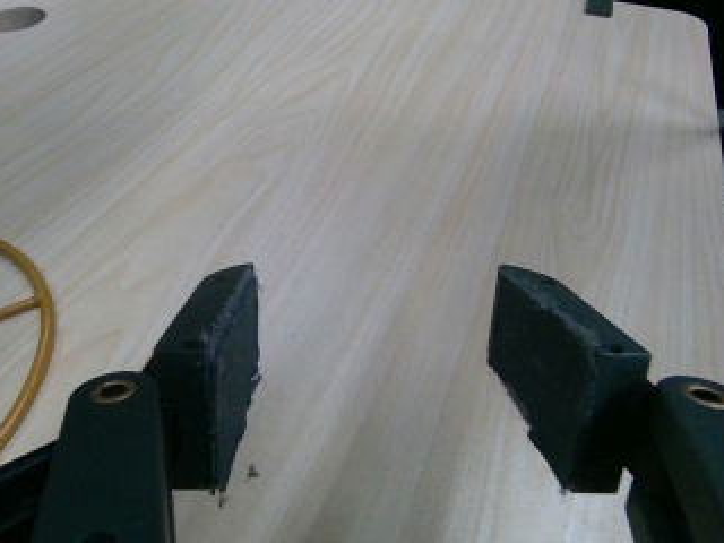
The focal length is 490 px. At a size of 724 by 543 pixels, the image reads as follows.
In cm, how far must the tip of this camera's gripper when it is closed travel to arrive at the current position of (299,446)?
8.2

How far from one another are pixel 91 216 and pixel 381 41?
0.252m

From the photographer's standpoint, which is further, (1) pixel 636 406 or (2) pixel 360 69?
(2) pixel 360 69

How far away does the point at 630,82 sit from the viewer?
354mm

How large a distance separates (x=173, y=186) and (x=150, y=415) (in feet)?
0.707

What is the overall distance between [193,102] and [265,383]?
207 millimetres

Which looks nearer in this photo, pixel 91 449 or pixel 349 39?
pixel 91 449

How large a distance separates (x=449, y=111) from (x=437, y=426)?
21.1 cm

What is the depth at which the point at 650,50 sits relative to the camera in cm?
38.7

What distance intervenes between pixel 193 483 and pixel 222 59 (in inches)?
13.23

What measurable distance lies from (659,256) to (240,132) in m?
0.233

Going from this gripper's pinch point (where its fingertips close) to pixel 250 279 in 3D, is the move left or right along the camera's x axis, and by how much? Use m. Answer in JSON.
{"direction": "left", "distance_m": 0.025}

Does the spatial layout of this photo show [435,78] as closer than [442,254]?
No

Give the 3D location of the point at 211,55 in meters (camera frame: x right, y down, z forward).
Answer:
(-0.110, -0.157, 0.350)

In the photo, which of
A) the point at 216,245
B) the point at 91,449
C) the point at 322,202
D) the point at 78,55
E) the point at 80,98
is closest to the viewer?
the point at 91,449

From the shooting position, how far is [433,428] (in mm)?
178

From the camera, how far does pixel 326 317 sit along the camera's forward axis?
207 millimetres

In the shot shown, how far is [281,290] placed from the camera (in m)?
0.215

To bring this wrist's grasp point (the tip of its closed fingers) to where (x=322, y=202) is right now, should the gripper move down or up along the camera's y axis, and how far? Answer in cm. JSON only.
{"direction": "up", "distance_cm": 4.3}

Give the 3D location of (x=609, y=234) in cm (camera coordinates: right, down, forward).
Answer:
(12.3, -1.9, 25.1)

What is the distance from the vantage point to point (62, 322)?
197mm

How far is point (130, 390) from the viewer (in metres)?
0.068

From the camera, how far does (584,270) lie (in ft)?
0.765

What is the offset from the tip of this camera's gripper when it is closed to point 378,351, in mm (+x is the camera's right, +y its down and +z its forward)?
(4, 25, 84)

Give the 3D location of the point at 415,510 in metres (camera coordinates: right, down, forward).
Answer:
(0.017, 0.077, 0.160)

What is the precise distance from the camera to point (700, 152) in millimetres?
301

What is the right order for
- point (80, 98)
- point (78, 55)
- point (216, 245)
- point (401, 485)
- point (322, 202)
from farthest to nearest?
1. point (78, 55)
2. point (80, 98)
3. point (322, 202)
4. point (216, 245)
5. point (401, 485)
